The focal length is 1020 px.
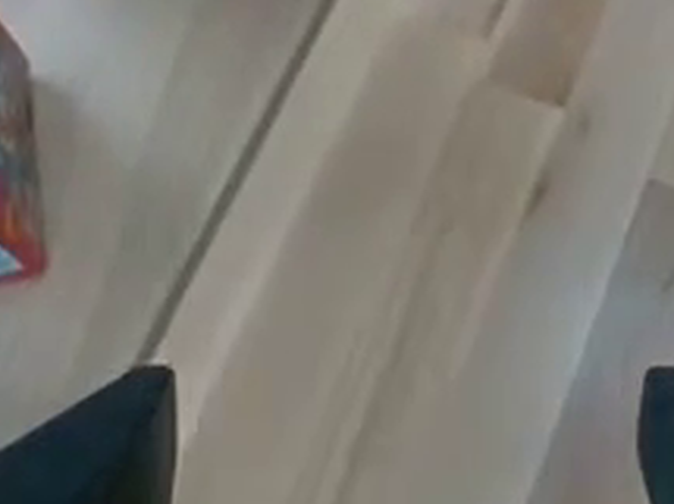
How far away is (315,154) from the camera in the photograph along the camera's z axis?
1.507ft

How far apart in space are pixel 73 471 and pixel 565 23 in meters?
0.434

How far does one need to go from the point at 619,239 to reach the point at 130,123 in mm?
228

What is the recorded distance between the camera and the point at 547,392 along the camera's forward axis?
16.27 inches

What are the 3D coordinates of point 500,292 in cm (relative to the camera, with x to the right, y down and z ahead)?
(6.9, 1.7, 43.0)

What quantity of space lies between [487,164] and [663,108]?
8.4 cm

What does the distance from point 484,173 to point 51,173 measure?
21.3 centimetres

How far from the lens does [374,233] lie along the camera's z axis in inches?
17.45

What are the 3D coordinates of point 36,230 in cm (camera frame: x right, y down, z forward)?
(-8.5, -0.6, 28.5)

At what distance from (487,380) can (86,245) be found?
192mm

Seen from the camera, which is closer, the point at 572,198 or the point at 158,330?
the point at 158,330

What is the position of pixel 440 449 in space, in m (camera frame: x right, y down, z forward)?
(0.041, 0.079, 0.408)

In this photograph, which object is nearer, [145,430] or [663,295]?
[145,430]

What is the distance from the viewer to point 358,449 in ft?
1.345

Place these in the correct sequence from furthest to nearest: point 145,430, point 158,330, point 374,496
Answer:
point 374,496 → point 158,330 → point 145,430

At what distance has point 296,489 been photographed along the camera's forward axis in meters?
0.406

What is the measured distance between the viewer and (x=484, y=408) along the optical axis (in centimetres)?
41.2

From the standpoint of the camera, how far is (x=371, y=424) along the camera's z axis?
1.357 feet

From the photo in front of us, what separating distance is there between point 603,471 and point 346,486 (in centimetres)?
10.1

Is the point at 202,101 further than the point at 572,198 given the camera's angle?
No

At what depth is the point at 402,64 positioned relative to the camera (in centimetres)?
47.3

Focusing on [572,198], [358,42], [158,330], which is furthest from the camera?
[358,42]

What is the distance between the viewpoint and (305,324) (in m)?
0.431
